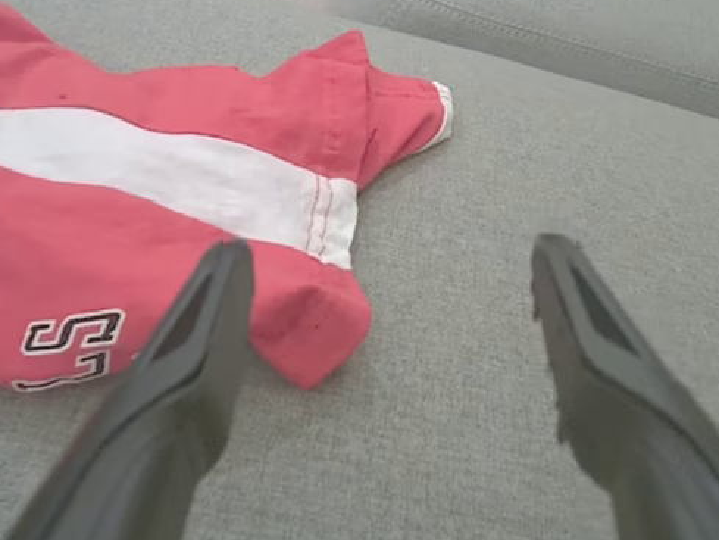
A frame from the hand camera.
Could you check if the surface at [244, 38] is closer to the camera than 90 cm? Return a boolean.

True

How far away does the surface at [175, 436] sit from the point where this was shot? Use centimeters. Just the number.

7.9

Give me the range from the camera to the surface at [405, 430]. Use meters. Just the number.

0.217

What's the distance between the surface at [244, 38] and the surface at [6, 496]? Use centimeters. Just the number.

26.8

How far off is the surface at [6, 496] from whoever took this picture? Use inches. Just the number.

7.2

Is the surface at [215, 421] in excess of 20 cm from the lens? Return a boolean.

False

